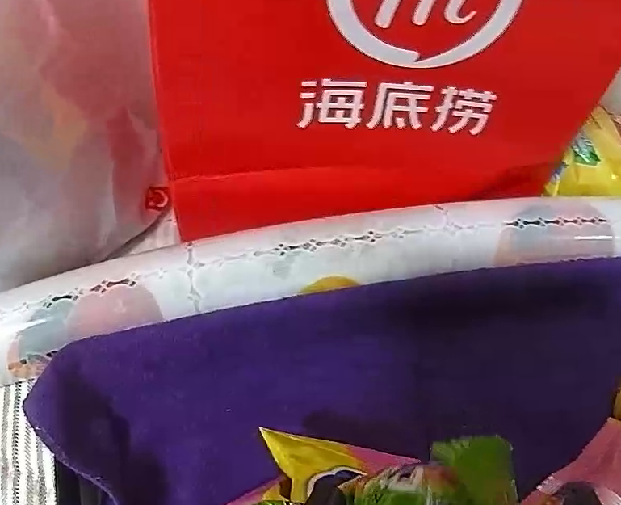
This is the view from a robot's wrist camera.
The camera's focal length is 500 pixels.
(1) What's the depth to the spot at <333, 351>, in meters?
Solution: Roughly 0.23 meters.
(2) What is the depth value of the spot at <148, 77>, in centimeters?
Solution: Roughly 29 centimeters.
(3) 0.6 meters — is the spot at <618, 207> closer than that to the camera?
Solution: Yes.
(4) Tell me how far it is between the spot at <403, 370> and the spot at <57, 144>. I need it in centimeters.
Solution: Roughly 20 centimeters.
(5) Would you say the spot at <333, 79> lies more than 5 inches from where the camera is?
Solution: Yes.
